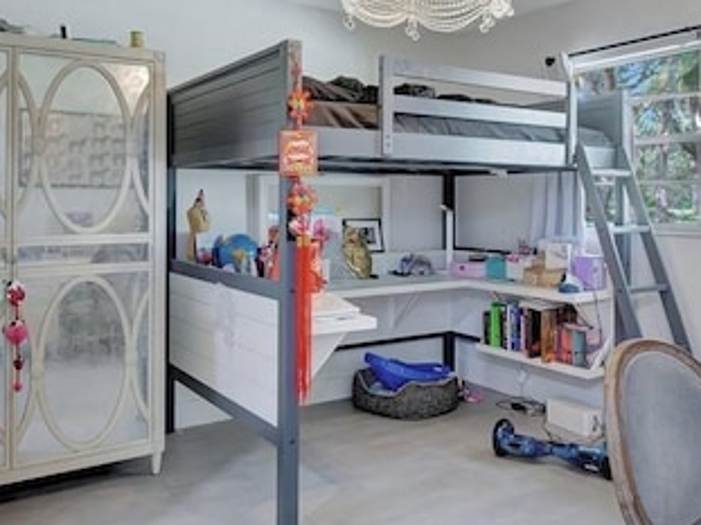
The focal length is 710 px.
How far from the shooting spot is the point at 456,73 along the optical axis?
112 inches

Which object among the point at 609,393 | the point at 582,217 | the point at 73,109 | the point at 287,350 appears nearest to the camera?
the point at 609,393

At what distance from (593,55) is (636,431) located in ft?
9.85

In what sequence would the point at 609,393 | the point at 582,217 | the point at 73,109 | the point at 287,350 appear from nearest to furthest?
1. the point at 609,393
2. the point at 287,350
3. the point at 73,109
4. the point at 582,217

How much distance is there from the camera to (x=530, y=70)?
4.26m

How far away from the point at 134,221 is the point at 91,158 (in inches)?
12.9

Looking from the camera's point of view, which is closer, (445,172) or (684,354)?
(684,354)

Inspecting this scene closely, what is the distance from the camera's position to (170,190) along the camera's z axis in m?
3.63

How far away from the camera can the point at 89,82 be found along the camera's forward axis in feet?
10.1

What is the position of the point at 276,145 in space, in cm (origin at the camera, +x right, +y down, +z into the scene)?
(-26, -42, 252)

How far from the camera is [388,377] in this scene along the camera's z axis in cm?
423

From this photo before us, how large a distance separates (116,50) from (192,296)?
1140 millimetres

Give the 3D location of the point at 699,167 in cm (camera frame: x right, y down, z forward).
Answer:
(178, -49, 349)

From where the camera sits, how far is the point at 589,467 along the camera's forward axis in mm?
3162

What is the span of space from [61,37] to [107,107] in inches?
15.3

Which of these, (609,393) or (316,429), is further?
(316,429)

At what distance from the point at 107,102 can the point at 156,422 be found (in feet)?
4.73

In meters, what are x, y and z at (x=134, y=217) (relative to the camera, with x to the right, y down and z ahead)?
(-0.96, -0.21, 3.21)

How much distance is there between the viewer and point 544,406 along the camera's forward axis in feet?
13.6

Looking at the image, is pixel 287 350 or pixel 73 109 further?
pixel 73 109

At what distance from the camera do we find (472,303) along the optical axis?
4.73 m

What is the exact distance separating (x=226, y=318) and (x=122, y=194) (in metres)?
0.73

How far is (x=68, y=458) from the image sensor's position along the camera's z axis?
3125 millimetres
